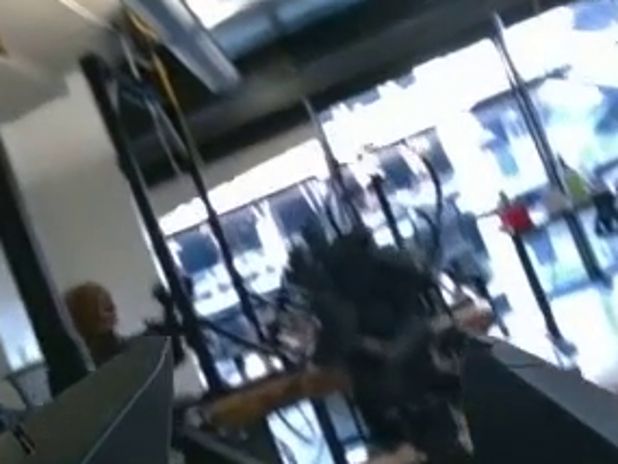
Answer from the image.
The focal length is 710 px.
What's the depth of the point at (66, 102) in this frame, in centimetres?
Its depth is about 449.9 centimetres.
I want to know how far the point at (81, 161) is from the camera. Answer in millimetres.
It's 4422 millimetres away.
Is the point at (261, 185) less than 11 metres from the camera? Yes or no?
Yes
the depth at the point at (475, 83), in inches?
That's 182.0 inches.
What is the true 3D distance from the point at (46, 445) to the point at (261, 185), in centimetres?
The distance is about 465.3 centimetres.
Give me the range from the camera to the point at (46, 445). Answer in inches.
Around 2.6 inches.
